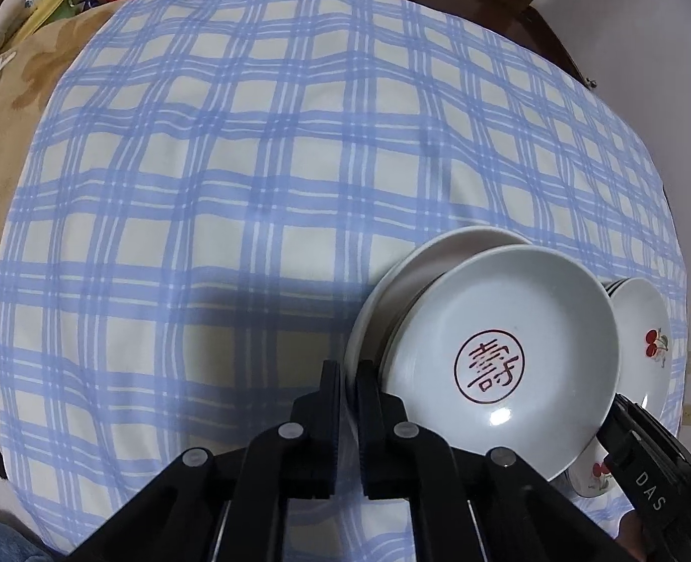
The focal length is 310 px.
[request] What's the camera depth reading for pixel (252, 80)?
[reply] It's 180 mm away.
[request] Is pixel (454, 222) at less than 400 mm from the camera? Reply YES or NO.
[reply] YES
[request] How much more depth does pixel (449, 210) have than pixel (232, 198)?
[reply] 24 mm farther.
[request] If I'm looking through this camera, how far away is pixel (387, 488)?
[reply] Depth: 64 mm.
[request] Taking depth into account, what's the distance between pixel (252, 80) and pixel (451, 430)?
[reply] Somewhere around 253 mm.
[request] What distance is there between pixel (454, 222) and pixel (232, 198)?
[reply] Estimated: 129 mm.
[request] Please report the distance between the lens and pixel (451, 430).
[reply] I'd say 138 mm.
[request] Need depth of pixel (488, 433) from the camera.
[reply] Maybe 137 mm.
